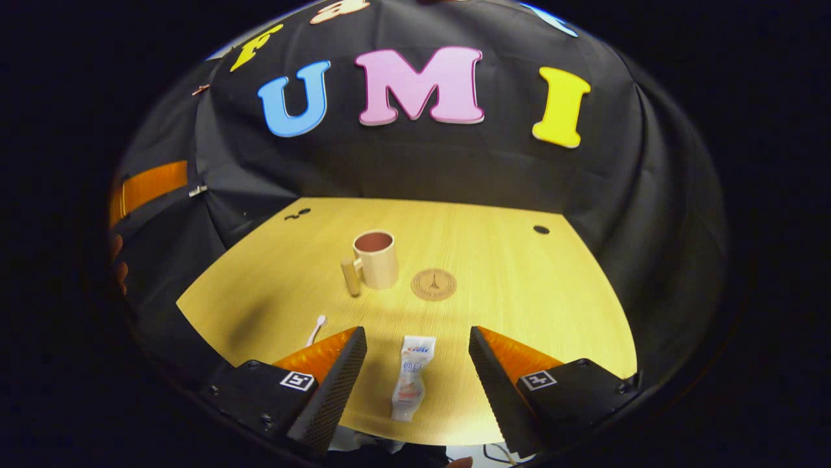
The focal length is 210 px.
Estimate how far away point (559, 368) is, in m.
0.062
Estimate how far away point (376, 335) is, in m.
0.295
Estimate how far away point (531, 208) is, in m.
0.645
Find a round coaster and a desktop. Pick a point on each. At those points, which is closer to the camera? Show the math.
Round coaster: at (434, 284), depth ≈ 38.9 cm
Desktop: at (532, 306), depth ≈ 32.1 cm
Depths: 32.1 < 38.9
Answer: desktop
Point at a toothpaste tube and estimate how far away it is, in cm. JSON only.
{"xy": [409, 378], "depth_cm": 22.2}
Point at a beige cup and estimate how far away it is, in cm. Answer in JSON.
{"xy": [374, 260], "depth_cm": 34.2}
